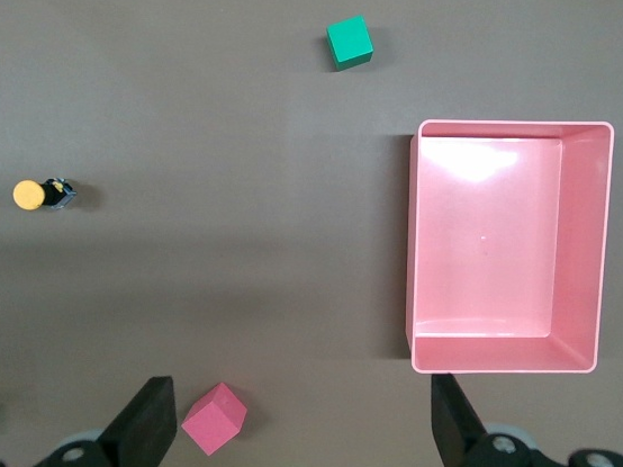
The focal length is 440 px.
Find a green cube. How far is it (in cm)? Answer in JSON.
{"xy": [348, 37], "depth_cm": 56.9}
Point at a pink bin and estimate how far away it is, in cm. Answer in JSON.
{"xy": [511, 195], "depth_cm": 63.6}
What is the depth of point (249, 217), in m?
0.641
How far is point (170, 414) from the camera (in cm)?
14.7
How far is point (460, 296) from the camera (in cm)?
65.2
